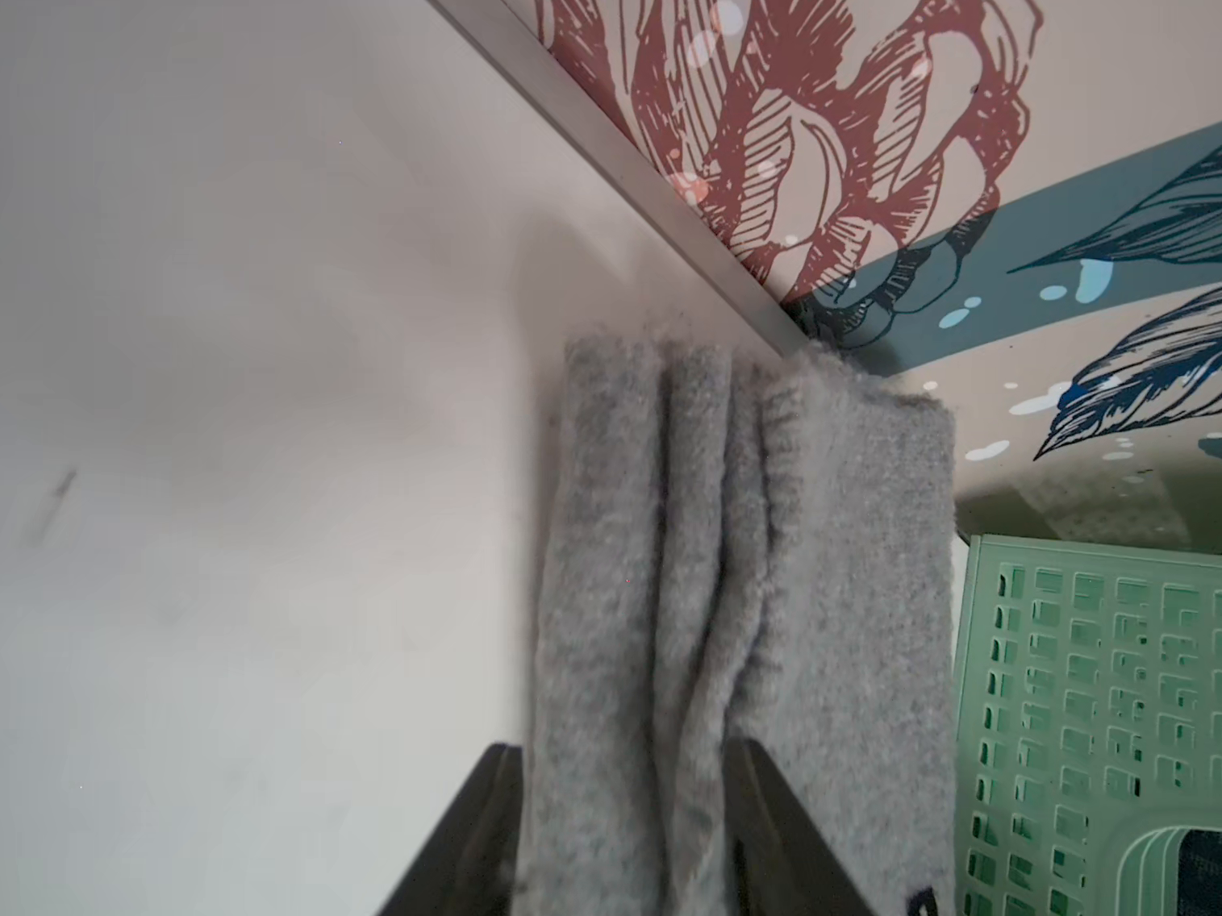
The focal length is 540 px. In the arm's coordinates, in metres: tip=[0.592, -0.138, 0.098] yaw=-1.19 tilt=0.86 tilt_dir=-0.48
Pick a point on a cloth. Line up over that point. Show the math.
Cloth: pixel (746, 583)
Going straight down, the gripper lands at: (448, 655)
Error right in the image ≈ 0.065 m
Error up in the image ≈ 0.018 m
Image right, in the arm's axes = (cos(yaw), sin(yaw)) = (cos(-1.19), sin(-1.19)) = (0.372, -0.928)
Image up, in the arm's axes = (-sin(yaw), cos(yaw)) = (0.928, 0.372)
Move = error right × image right + error up × image up = 0.065 × (0.372, -0.928) + 0.018 × (0.928, 0.372) = (0.041, -0.054) m
Target = tip + move = (0.592, -0.138) + (0.041, -0.054) = (0.633, -0.192) m
Distance to move = √(0.041² + (-0.054)²) = 0.068 m
Lined up already (within 0.02 m)? 0.068 ≥ 0.02, so no
